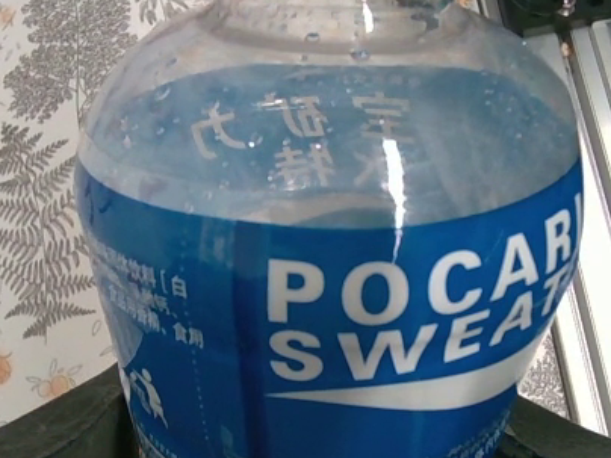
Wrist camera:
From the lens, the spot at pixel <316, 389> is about 5.4 cm away.
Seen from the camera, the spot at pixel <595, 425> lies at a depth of 30.8 cm.
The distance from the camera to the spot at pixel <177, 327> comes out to 5.7 cm.
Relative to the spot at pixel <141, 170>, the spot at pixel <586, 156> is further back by 29.7 cm.
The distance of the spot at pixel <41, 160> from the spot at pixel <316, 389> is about 39.8 cm.
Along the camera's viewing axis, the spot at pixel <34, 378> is 35.5 cm out.
